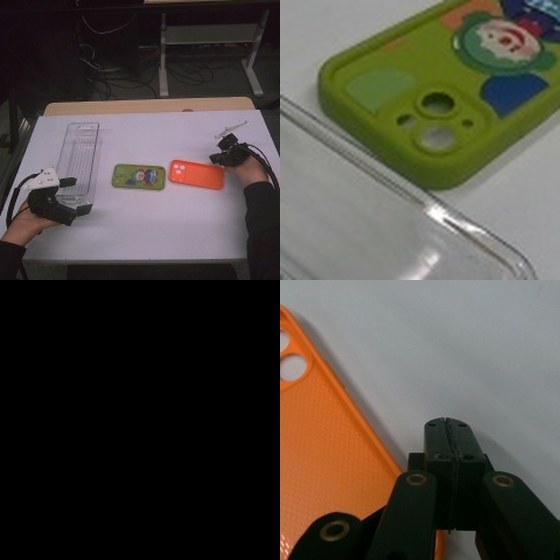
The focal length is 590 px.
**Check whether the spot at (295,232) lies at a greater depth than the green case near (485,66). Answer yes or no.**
no

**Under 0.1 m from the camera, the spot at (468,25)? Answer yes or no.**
no

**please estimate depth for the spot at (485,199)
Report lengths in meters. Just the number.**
0.213

